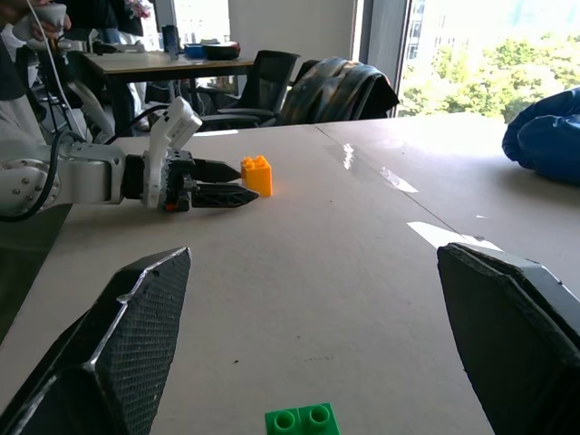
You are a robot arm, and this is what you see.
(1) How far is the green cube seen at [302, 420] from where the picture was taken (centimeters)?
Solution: It's 15.4 cm away.
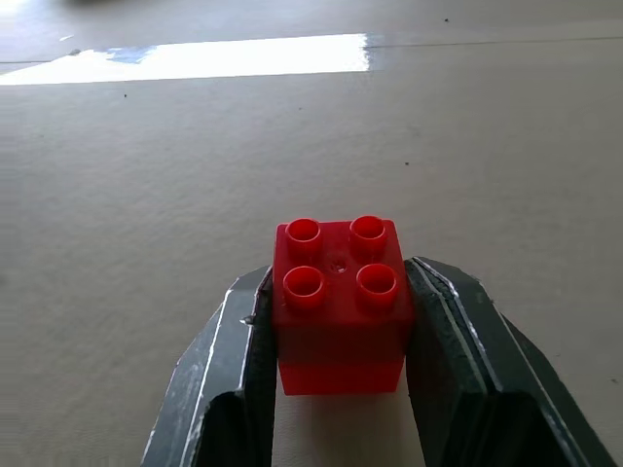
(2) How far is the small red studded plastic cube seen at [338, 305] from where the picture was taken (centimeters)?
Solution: It's 8.0 cm away.
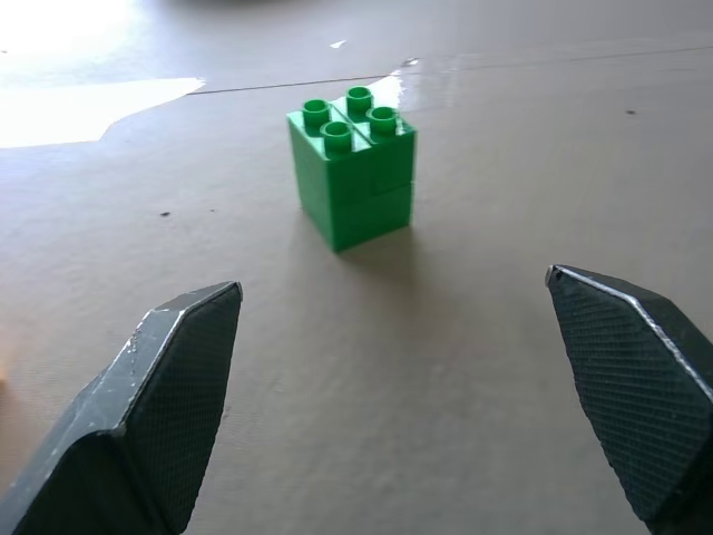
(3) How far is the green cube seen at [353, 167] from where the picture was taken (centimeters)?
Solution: It's 14.9 cm away.
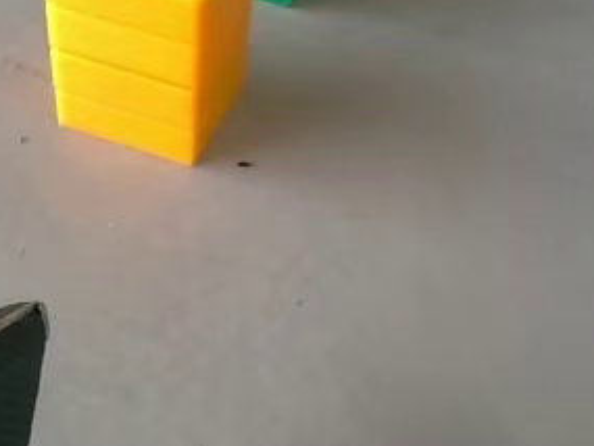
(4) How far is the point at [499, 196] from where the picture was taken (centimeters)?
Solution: It's 17.0 cm away.
